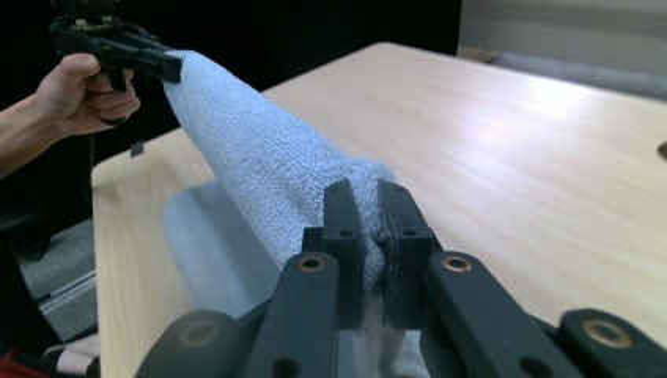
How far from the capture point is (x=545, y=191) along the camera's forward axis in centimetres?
31.2

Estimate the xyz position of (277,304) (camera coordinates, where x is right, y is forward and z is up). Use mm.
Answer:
(-9, 59, -20)

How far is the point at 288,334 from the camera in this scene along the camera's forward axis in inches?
2.04

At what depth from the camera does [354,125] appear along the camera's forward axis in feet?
1.553

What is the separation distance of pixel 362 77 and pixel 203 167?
307mm

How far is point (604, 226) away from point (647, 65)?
1325 mm

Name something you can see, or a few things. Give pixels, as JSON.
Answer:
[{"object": "cloth", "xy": [260, 158]}]

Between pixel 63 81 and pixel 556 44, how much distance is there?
5.258ft

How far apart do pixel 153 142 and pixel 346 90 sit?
336mm

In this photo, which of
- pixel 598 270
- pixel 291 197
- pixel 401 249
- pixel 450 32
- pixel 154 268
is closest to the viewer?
pixel 401 249

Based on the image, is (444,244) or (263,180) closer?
(263,180)

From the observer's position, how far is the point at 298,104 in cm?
56.2

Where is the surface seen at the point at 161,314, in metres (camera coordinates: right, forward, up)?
(-0.150, 0.299, -0.109)

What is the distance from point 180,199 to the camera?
0.424 meters

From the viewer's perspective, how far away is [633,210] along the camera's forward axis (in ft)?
0.910

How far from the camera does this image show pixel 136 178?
0.493 m

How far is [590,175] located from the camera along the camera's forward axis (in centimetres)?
31.6

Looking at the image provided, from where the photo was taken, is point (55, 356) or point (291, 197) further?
point (55, 356)
